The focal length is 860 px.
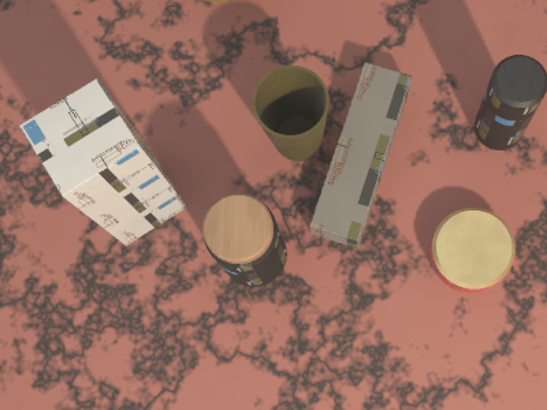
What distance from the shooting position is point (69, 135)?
75.0 centimetres

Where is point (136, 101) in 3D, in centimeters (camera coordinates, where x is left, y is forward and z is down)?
(15.0, 97.2, -11.3)

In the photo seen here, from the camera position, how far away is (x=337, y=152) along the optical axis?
2.933 feet

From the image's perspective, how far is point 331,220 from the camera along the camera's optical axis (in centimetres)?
87.6

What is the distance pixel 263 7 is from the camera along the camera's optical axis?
986mm

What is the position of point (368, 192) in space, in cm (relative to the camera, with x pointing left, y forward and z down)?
(-9.7, 88.0, -1.3)

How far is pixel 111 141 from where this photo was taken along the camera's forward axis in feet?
2.446

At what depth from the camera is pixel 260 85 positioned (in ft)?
2.781

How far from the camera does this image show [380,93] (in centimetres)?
90.6

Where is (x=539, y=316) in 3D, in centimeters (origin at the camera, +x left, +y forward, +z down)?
(-27.5, 86.9, 11.5)

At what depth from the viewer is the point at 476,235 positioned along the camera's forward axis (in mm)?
862

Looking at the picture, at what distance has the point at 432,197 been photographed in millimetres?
912
